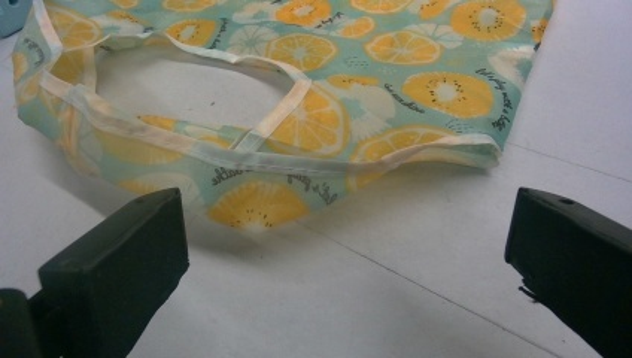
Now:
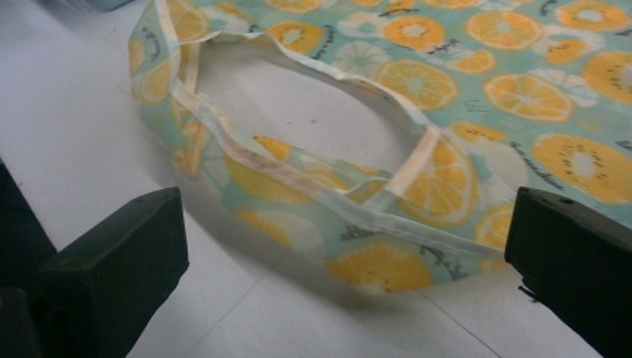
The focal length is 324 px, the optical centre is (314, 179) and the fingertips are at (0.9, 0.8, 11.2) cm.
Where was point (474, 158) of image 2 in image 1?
[347, 101]
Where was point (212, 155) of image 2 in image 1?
[84, 132]
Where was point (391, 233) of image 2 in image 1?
[258, 169]
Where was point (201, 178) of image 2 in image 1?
[82, 159]
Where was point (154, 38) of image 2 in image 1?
[37, 47]
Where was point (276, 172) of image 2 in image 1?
[145, 135]
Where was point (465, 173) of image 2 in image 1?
[338, 114]
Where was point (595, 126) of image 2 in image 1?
[458, 61]
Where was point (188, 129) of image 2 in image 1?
[62, 115]
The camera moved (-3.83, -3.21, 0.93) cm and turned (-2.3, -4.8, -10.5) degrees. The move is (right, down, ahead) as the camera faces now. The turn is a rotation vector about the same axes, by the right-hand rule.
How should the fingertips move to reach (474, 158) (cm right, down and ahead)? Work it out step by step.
In image 1: (347, 101)
Lens distortion: small
With the camera's turn undone = (347, 101) rotated by (2.3, 4.8, 10.5) degrees = (390, 96)
Disparity in x = 390 − 474 = -84 px
Pixels from centre = 390 − 314 = 76 px
Depth = (focal length × move right − pixels from centre × move ahead) ÷ disparity = (324 × (-3.83) − 76 × 0.93) ÷ (-84) = (-1240.92 − 70.68) ÷ (-84) = -1311.6 ÷ (-84) = 15.6 cm
Right of the camera = (x − centre x) × depth ÷ focal length = (474 − 314) × 15.6 ÷ 324 = 7.7 cm
Down from the camera = (y − centre y) × depth ÷ focal length = (158 − 179) × 15.6 ÷ 324 = -1.0 cm
Offset = (right, down, depth) − fingertips = (7.7, -1.0, 15.6) − (0.9, 0.8, 11.2) = (6.8, -1.8, 4.4) cm
Between the fingers? no
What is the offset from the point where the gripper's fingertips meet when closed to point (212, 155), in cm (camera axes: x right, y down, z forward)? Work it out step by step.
In image 1: (84, 132)
Lens distortion: small
With the camera's turn undone = (84, 132) rotated by (2.3, 4.8, 10.5) degrees = (133, 84)
Disparity in x = 133 − 212 = -79 px
Pixels from centre = 133 − 314 = -181 px
Depth = (focal length × move right − pixels from centre × move ahead) ÷ disparity = (324 × (-3.83) − (-181) × 0.93) ÷ (-79) = (-1240.92 − (-168.33)) ÷ (-79) = -1072.59 ÷ (-79) = 13.6 cm
Right of the camera = (x − centre x) × depth ÷ focal length = (212 − 314) × 13.6 ÷ 324 = -4.3 cm
Down from the camera = (y − centre y) × depth ÷ focal length = (155 − 179) × 13.6 ÷ 324 = -1.0 cm
Offset = (right, down, depth) − fingertips = (-4.3, -1.0, 13.6) − (0.9, 0.8, 11.2) = (-5.2, -1.8, 2.4) cm
Between the fingers? no
